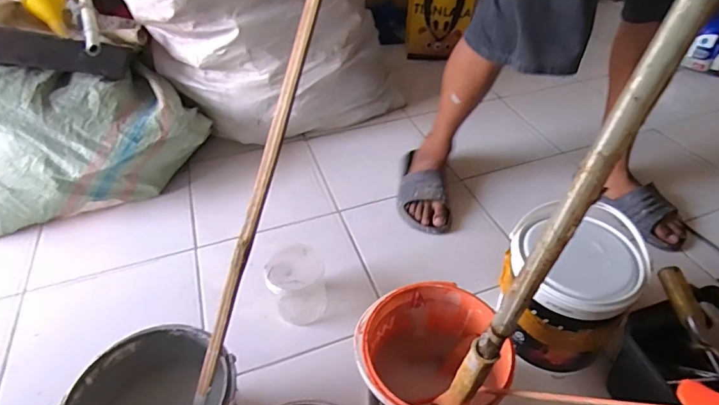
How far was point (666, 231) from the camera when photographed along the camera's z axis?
0.854 m

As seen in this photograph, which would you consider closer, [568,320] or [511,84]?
[568,320]

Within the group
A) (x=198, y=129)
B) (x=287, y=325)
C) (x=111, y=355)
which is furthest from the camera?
(x=198, y=129)

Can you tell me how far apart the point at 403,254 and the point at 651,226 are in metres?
0.495

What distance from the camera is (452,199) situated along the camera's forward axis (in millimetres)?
984

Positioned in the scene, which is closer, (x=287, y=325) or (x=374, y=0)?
(x=287, y=325)

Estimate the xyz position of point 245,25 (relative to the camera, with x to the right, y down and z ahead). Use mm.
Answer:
(-225, -350, 890)

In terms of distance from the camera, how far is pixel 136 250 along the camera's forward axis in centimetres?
92.9

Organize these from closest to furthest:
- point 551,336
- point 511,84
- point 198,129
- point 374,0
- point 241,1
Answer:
point 551,336 < point 241,1 < point 198,129 < point 511,84 < point 374,0

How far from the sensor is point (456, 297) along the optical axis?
23.82 inches

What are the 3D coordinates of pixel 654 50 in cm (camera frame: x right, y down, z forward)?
(17.1, -8.8, 24.9)

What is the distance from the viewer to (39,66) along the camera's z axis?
88.2 cm

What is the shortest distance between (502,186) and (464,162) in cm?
11.4

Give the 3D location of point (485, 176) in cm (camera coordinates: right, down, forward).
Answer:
(30.1, -6.2, 104.7)

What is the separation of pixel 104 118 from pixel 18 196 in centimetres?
21.6

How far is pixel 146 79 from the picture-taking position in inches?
40.16

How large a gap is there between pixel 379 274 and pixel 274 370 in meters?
0.250

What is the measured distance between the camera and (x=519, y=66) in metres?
0.642

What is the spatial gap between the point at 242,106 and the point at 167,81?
16.7 centimetres

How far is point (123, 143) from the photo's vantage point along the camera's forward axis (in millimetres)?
883

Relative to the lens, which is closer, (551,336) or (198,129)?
(551,336)

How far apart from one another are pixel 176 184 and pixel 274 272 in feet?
1.444

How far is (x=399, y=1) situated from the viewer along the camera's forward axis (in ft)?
5.091
